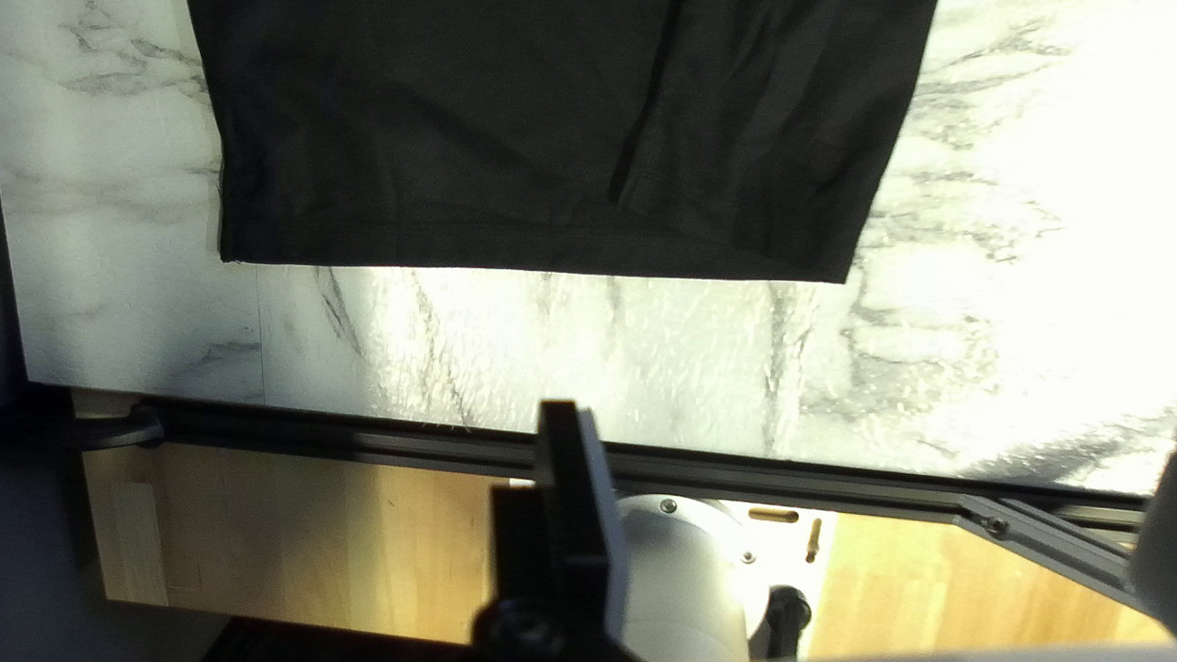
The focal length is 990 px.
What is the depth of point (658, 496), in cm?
57.3
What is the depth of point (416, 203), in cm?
52.8
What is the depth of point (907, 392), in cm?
52.3
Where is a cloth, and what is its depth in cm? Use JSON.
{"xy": [581, 100], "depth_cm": 49.2}
